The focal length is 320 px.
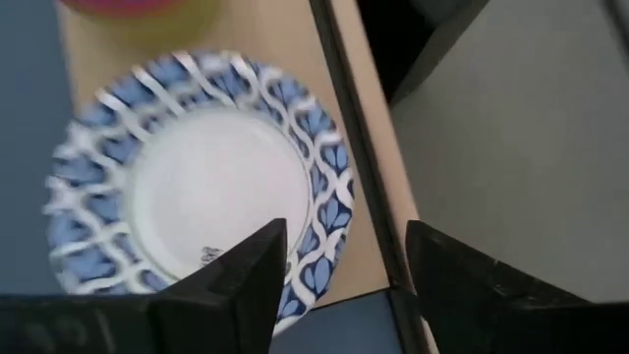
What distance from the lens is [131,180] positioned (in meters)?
0.22

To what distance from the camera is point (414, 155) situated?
1.12 meters

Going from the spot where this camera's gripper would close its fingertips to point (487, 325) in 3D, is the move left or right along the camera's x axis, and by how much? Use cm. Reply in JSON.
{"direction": "right", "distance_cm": 2.2}

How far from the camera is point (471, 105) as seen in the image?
115.0 cm

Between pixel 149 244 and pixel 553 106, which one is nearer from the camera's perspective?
pixel 149 244

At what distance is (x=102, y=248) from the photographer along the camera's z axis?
0.645ft

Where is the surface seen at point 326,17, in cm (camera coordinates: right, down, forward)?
(0.8, -14.3, 28.0)

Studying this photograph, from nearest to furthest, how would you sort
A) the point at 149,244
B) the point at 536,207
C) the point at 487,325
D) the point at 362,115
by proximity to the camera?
the point at 487,325
the point at 149,244
the point at 362,115
the point at 536,207

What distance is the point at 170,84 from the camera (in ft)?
0.68

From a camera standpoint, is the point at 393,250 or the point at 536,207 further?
the point at 536,207

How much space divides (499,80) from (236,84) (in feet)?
4.06

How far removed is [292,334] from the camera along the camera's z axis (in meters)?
0.26

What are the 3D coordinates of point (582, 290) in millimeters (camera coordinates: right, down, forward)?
(882, 372, 1051)

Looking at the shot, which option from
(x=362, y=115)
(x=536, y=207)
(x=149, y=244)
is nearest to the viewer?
(x=149, y=244)

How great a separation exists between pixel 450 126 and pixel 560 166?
41.4 centimetres

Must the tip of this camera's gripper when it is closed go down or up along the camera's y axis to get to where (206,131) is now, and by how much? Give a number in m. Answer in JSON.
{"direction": "up", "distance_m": 0.053}

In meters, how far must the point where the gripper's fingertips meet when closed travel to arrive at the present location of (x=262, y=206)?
0.12

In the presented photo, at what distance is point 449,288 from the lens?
0.245 ft

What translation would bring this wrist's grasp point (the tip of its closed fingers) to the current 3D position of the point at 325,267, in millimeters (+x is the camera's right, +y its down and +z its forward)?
(-6, 32, 72)

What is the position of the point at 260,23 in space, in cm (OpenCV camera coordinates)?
(-4.6, -12.6, 25.6)

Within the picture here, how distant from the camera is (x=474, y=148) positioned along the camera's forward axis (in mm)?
1126

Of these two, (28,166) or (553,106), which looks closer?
(28,166)

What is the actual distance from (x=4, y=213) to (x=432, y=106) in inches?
45.14

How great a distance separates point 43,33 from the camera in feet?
0.99

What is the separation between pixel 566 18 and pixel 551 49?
0.15 m

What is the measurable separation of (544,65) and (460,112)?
0.39 m

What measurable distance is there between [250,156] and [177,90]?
2.53 inches
